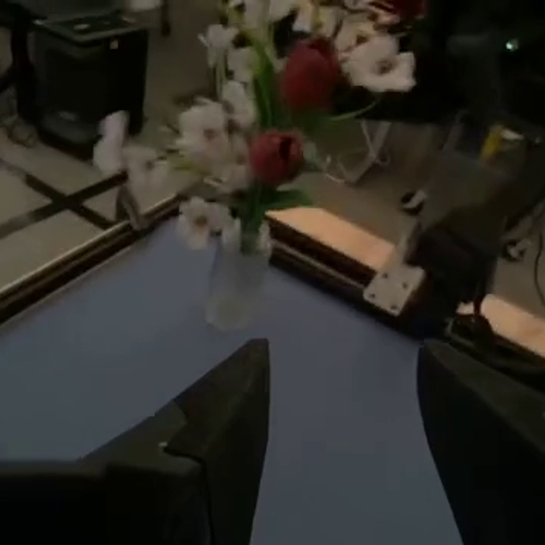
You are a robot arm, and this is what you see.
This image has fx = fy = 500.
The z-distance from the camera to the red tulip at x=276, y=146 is 0.352 m.
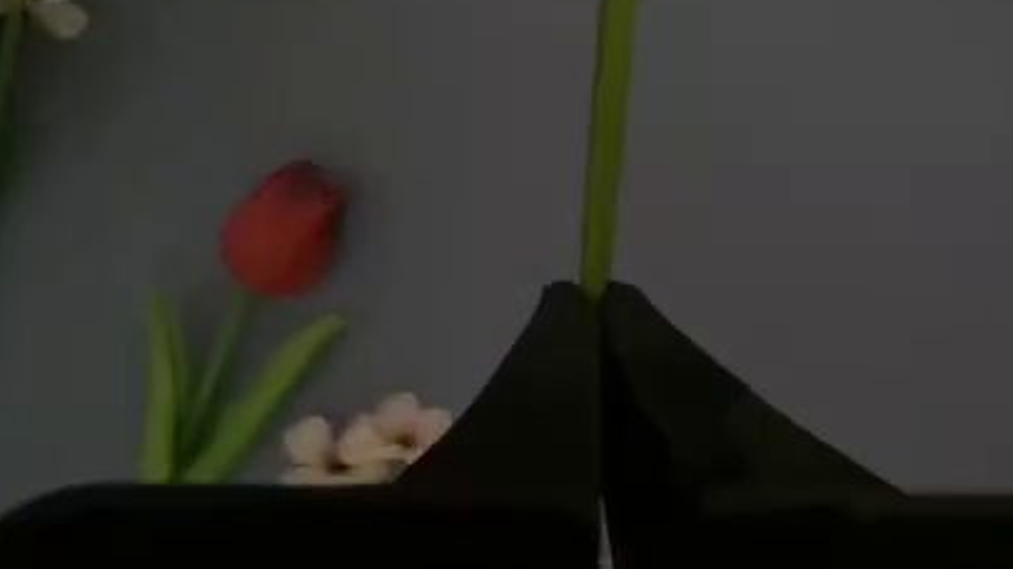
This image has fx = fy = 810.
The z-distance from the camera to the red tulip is 0.257 m.
